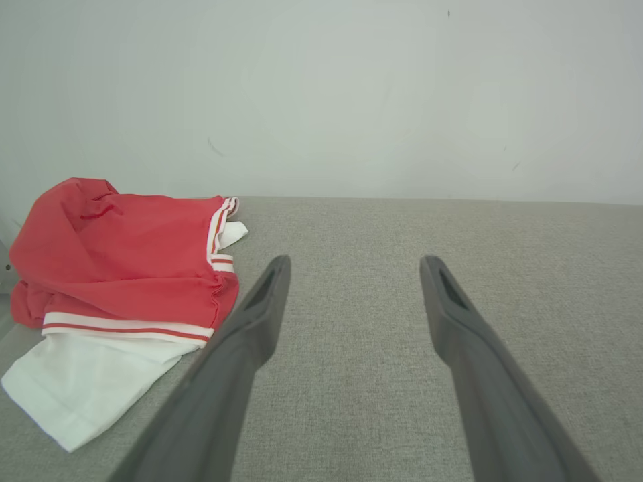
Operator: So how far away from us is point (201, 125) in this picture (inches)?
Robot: It's about 22.9 inches away.
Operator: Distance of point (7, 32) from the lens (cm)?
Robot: Close to 51.3 centimeters.
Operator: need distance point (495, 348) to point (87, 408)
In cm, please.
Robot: Close to 25.6 centimeters.
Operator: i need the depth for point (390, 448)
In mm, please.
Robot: Maybe 200 millimeters.
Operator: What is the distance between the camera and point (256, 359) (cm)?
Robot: 8.4 centimeters from the camera.
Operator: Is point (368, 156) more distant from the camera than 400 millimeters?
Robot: yes
